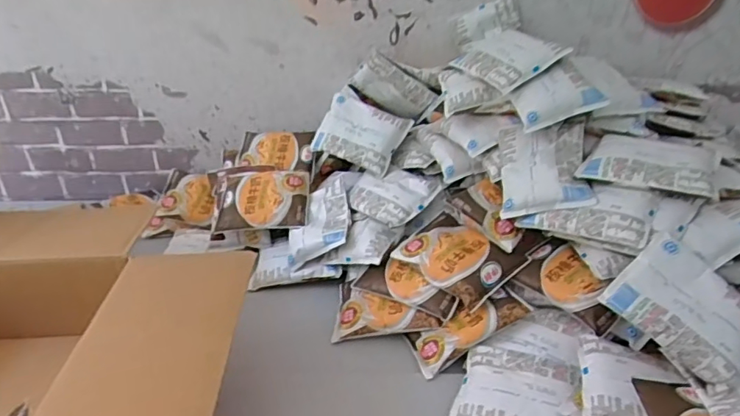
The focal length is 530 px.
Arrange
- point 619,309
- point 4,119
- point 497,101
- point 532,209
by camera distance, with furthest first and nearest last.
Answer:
point 4,119 > point 497,101 > point 532,209 > point 619,309

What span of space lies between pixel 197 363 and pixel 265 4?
1.806ft

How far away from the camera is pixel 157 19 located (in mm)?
795

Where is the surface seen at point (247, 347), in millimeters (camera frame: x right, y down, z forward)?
(-139, 158, 606)

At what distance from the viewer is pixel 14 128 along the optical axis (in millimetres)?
898

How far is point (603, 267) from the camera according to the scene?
0.531m

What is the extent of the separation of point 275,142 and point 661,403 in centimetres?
58.3

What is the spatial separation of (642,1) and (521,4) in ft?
0.564

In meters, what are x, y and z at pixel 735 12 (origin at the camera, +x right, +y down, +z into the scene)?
(0.510, -0.272, 0.745)

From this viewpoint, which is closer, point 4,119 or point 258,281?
point 258,281

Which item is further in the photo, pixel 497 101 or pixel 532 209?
pixel 497 101

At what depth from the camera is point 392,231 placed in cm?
66.7

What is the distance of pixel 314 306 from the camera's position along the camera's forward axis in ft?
2.172

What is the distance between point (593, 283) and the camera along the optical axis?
0.540m

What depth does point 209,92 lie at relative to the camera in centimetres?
84.5

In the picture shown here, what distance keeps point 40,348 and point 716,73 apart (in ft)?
3.201

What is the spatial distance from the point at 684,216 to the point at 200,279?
1.570ft

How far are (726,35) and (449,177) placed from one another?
0.455 meters

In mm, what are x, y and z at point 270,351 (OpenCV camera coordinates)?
(-112, 162, 601)

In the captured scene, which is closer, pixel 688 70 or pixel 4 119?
pixel 688 70

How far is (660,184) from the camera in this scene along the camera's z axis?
0.529 metres

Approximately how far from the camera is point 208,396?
397mm

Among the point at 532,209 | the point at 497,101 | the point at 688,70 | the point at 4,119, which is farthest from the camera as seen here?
the point at 4,119
